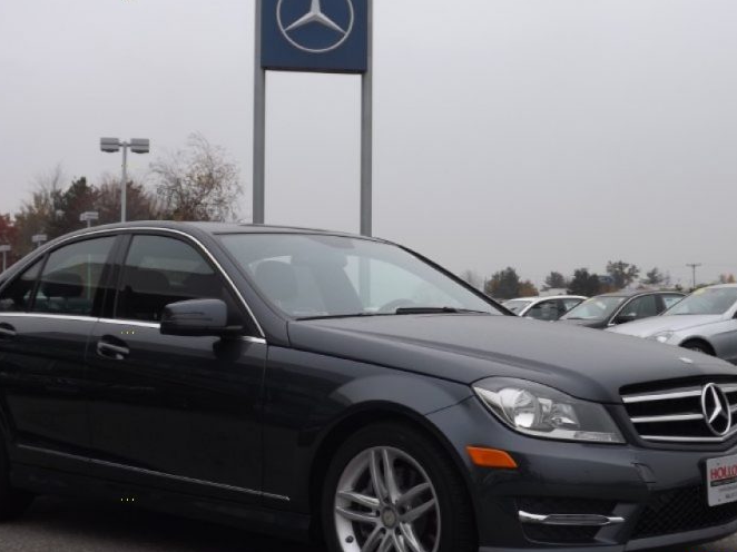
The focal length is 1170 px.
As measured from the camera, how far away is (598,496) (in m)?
4.14

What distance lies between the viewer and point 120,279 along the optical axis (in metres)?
5.84

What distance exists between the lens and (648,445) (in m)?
4.29

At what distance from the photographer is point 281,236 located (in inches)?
229

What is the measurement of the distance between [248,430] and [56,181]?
77496mm

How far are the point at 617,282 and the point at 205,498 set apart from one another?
6893 centimetres

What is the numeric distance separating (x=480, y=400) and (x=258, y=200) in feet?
47.6

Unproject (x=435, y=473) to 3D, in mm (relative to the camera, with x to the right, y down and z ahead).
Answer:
(245, 719, 4276)

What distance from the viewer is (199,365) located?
515 centimetres

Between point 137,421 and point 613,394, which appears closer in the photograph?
point 613,394

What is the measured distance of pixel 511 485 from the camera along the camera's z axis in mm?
4132

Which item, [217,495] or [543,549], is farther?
[217,495]

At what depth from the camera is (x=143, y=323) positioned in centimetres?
555

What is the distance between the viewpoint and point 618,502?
416cm

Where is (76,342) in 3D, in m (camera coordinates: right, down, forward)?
(-1.45, 0.33, 5.79)

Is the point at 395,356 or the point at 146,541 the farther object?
the point at 146,541

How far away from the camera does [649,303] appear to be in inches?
847

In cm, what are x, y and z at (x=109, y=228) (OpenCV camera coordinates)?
(-135, -25, 612)

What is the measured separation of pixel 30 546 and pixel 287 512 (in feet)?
5.34

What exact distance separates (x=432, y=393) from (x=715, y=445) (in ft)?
3.67

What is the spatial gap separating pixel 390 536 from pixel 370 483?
22cm
